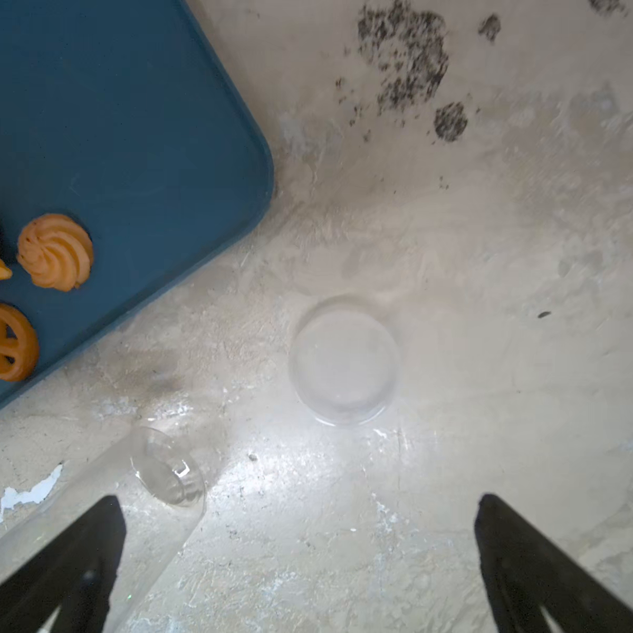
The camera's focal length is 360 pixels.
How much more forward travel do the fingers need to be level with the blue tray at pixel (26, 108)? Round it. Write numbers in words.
seventeen centimetres

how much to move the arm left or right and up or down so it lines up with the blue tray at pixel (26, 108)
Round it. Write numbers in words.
left by sixteen centimetres, then up by ten centimetres

